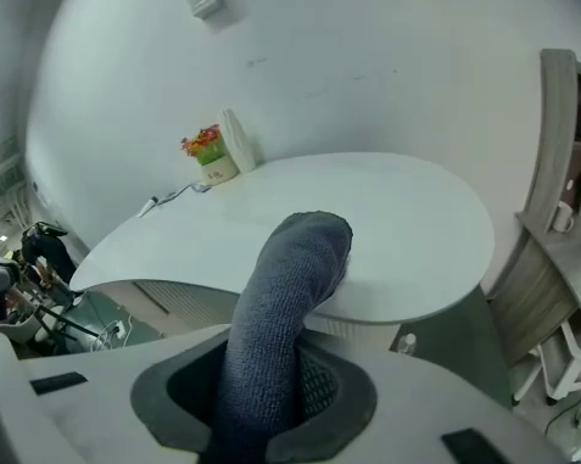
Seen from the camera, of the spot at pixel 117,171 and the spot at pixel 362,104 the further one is the spot at pixel 117,171.
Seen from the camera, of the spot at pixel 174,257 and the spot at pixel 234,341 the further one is the spot at pixel 174,257.
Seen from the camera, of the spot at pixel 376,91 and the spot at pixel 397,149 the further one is the spot at pixel 397,149.
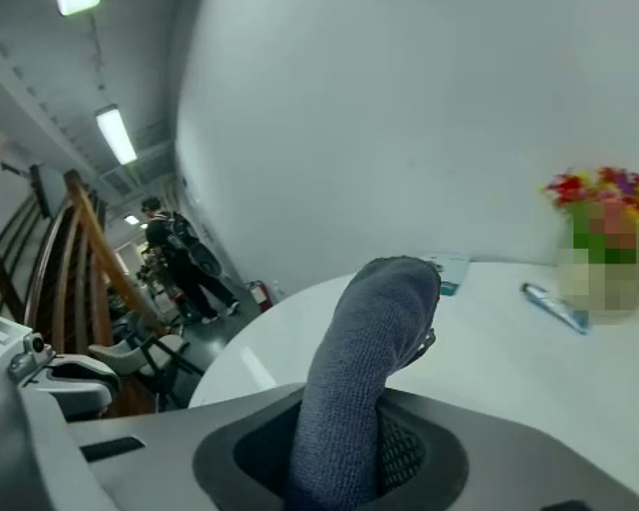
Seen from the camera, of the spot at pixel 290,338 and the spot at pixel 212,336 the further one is the spot at pixel 212,336.
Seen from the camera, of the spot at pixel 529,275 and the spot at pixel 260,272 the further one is the spot at pixel 260,272.
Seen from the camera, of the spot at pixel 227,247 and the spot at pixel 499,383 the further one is the spot at pixel 227,247.
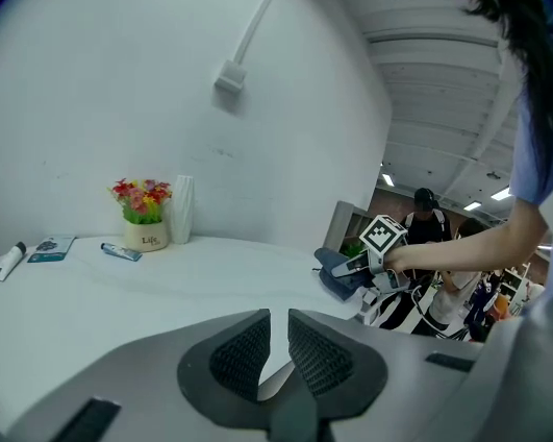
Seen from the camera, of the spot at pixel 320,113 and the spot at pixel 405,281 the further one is the spot at pixel 320,113.
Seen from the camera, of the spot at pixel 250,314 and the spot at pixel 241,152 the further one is the spot at pixel 241,152.
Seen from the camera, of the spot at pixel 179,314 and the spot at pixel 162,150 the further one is the spot at pixel 162,150.
